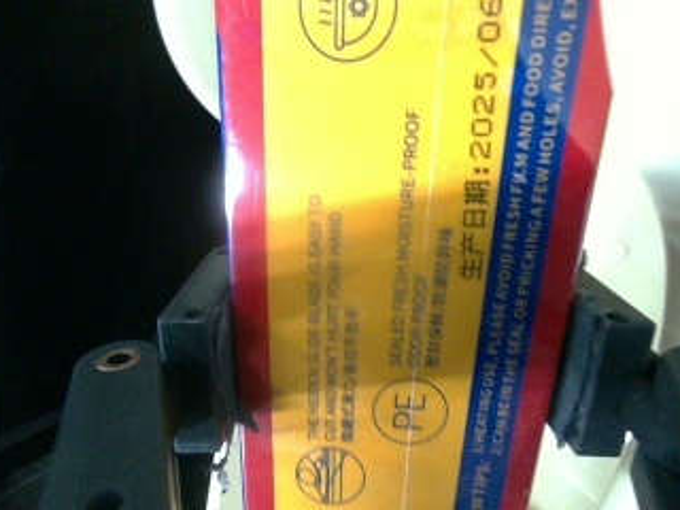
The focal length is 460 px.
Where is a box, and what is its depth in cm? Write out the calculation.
Location: (404, 256)
Edge pixels: (230, 255), (576, 255)
Apparent size = 576 − 230 = 346 px
True size ≈ 5.8 cm
Depth = focal length × true size / apparent size = 460 × 5.8 / 346 = 7.7 cm
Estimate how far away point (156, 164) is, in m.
0.778
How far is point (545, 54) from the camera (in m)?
0.066
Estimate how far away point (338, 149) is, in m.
0.072
